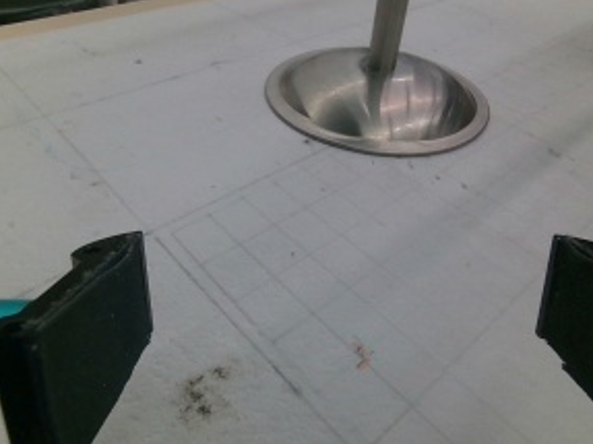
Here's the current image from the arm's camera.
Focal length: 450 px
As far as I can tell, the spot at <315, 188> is 0.23 m from the camera.
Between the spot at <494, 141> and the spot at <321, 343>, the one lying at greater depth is the spot at <494, 141>.
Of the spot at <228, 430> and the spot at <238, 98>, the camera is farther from the spot at <238, 98>.
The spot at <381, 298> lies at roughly 0.18 m from the camera.
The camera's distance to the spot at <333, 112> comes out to 0.28 m.
